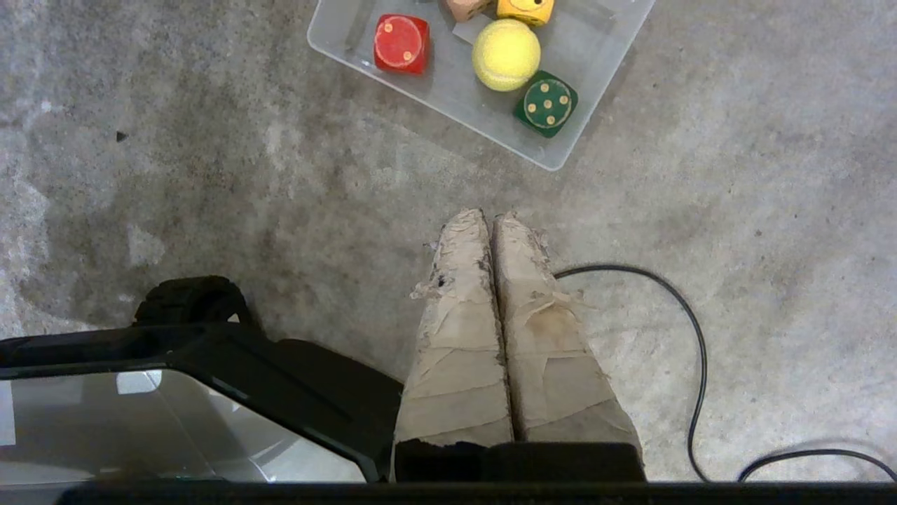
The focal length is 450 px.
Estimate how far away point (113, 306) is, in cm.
58.3
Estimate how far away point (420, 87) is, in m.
0.477
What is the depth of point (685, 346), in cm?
54.6
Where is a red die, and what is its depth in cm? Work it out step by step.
Pixel: (403, 30)
Opposite edges: (374, 40), (429, 46)
Size in pixels = √((429 − 374)² + (46 − 40)²) = 55 px
Physical size ≈ 5.1 cm
Depth = focal length × physical size ÷ size in pixels = 450 × 5.1 ÷ 55 = 41.7 cm
